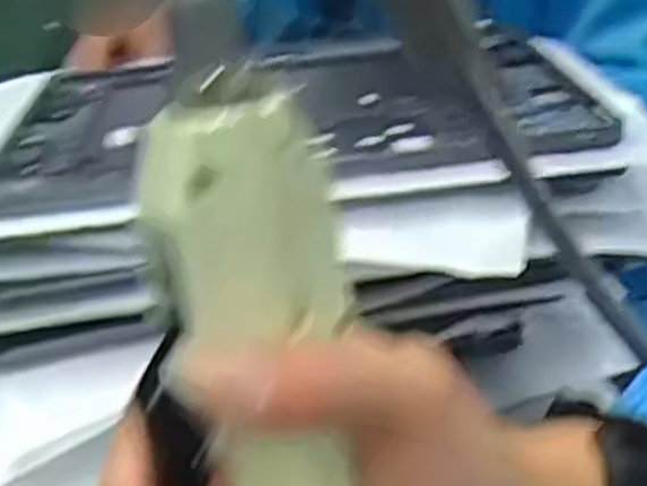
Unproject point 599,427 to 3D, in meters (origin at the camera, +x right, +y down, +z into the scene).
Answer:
(0.079, 0.053, 0.243)

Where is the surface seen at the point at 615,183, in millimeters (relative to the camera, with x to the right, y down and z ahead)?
(107, -22, 311)

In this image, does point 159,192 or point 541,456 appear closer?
point 159,192

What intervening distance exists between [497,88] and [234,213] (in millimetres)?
242

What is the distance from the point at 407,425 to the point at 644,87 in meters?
0.399

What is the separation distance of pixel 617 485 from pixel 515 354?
13.6 cm

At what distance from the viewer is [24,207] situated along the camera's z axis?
1.064 feet

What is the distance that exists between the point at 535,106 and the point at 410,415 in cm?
22.3

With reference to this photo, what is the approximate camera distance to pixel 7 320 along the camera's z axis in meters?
0.311

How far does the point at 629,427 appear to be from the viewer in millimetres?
247

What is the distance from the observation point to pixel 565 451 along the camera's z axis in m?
0.225

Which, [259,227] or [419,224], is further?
[419,224]

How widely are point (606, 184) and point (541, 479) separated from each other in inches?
5.27

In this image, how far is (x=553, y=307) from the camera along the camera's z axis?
360 millimetres

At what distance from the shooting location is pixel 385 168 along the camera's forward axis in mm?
324

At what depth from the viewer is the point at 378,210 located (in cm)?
30.7

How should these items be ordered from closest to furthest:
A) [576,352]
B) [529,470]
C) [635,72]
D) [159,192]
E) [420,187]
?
[159,192] < [529,470] < [420,187] < [576,352] < [635,72]

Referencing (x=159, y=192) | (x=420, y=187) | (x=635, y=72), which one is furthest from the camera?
(x=635, y=72)

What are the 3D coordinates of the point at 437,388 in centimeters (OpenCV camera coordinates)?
(2.6, 3.2, 19.0)

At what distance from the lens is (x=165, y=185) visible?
0.165 metres

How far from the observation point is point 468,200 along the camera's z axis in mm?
306

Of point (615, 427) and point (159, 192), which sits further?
point (615, 427)

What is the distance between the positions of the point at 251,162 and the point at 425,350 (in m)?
0.063
